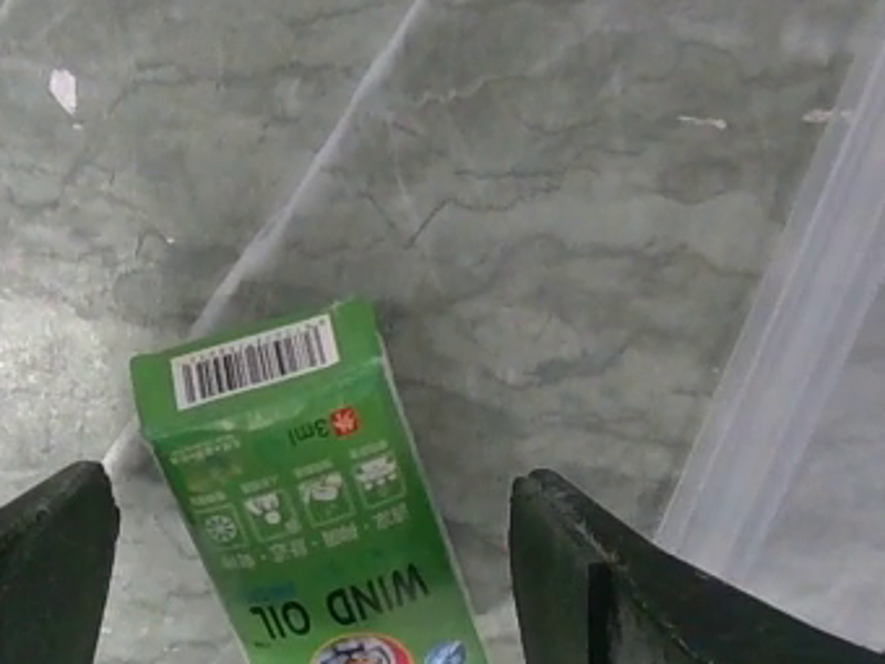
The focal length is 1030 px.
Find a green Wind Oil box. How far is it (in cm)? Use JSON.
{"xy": [274, 430], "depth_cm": 13.3}
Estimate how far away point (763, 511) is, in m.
0.160
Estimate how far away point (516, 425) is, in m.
0.155
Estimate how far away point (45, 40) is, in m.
0.136
